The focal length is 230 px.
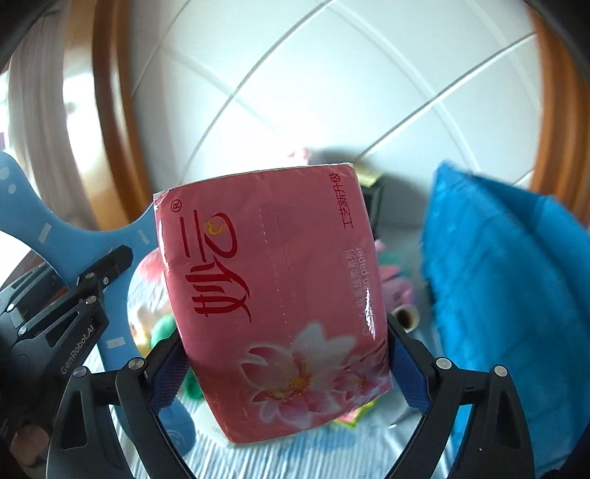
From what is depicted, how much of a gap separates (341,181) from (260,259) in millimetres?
48

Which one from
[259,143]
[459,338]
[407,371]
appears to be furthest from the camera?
[259,143]

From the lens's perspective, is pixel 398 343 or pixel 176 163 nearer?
pixel 398 343

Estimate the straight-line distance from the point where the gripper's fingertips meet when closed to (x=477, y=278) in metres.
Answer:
0.250

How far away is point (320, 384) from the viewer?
87mm

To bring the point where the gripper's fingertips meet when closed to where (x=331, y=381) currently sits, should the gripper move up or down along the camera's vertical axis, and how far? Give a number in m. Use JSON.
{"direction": "down", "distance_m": 0.022}

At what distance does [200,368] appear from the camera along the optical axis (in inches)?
3.11

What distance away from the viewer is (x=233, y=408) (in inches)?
3.13

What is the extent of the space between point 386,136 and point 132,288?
856 millimetres

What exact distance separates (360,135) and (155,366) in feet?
2.251

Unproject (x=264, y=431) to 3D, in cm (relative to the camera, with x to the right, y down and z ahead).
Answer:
(-1.3, 8.4, 8.1)

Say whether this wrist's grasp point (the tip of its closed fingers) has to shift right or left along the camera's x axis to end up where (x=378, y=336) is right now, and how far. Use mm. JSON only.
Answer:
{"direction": "right", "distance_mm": 38}

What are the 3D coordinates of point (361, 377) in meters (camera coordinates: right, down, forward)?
(0.032, 0.059, 0.091)

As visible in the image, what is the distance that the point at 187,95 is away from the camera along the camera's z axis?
1.917 feet

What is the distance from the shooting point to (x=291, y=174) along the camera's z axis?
0.090 metres

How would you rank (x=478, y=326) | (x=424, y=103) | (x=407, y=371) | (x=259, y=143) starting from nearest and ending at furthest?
1. (x=407, y=371)
2. (x=478, y=326)
3. (x=424, y=103)
4. (x=259, y=143)

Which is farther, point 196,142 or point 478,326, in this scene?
point 196,142

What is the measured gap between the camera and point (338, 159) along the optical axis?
25.37 inches

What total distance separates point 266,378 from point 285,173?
0.085 metres

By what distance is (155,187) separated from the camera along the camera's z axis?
812 millimetres

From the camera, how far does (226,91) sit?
567 mm

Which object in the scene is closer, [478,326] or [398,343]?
[398,343]

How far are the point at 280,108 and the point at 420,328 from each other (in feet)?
2.225

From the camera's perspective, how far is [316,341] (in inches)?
3.46

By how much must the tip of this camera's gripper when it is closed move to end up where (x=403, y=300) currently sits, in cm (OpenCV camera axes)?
(20.2, 5.5, 24.6)

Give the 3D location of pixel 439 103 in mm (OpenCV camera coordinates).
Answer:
(423, -420, 450)

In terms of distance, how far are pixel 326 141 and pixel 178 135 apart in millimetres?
531
